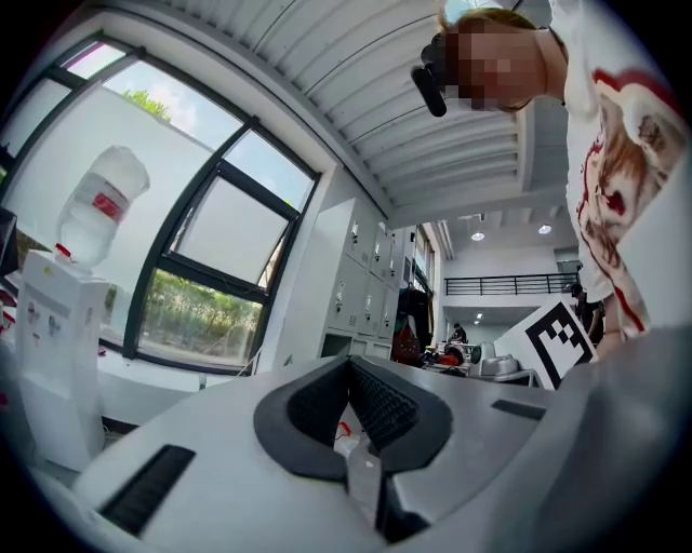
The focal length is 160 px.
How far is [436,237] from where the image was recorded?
6.066 metres

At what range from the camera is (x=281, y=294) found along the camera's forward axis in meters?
1.273

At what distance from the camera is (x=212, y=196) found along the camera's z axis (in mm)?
1058

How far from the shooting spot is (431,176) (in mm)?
1864

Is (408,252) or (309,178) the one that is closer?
(309,178)

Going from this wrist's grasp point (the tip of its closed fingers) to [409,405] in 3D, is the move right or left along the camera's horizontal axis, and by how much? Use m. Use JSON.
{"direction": "right", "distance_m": 0.018}

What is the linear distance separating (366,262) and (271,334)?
0.904 meters

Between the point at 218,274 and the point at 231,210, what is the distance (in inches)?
23.39

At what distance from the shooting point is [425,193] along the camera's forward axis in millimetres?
2214

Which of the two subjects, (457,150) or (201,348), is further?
(457,150)

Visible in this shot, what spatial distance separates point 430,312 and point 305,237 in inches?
80.08

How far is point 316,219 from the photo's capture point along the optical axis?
1.382 metres

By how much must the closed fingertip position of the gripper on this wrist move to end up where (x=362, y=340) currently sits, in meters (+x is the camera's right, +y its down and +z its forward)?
(0.099, 0.386, 0.902)

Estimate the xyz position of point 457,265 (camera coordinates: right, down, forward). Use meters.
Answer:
(5.106, -0.381, 6.608)

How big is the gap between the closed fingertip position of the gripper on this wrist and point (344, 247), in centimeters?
92.8

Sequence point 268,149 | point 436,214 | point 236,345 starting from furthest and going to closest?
point 436,214 > point 268,149 > point 236,345

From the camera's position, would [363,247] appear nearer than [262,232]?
Yes

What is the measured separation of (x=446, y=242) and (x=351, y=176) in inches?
246.75

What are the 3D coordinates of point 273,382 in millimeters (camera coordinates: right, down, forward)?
(-36, 54, 67)

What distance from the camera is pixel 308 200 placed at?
1659 millimetres

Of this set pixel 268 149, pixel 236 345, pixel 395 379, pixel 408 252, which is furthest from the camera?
pixel 408 252

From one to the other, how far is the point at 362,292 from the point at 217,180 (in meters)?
1.533

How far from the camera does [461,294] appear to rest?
6.193 meters

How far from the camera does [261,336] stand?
120.3cm

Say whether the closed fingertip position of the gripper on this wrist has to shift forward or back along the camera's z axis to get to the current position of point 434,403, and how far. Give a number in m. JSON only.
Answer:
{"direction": "back", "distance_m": 0.061}

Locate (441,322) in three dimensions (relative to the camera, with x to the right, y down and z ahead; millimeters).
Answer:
(4099, 2112, 6270)

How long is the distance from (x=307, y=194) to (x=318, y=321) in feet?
4.714
